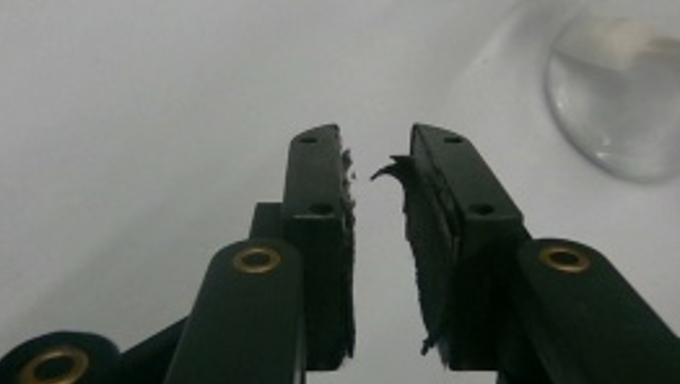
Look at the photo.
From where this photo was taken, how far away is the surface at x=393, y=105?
21.3 centimeters
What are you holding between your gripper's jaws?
Nothing
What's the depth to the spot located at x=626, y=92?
23.1 centimeters
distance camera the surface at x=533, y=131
22.3 centimeters
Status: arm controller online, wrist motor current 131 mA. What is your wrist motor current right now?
My wrist motor current is 131 mA.
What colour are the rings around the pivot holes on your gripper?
The rings are a brassy gold colour.
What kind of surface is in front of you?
A plain, pale surface
